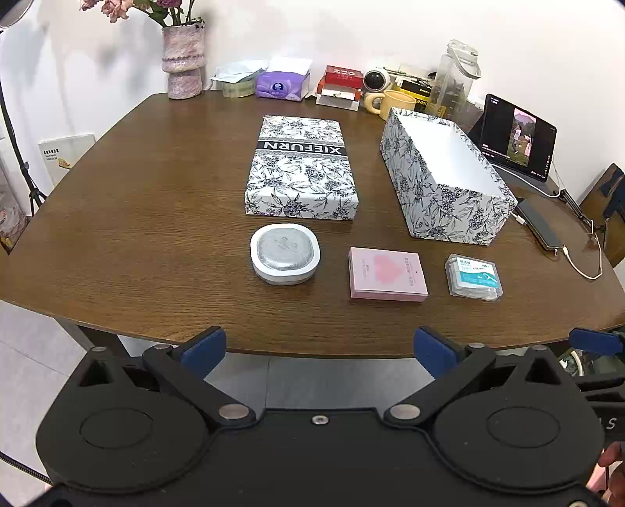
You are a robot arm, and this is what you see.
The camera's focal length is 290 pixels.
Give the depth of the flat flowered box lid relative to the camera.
42.8cm
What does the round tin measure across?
7.8cm
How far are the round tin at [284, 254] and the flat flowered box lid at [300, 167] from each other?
17.0cm
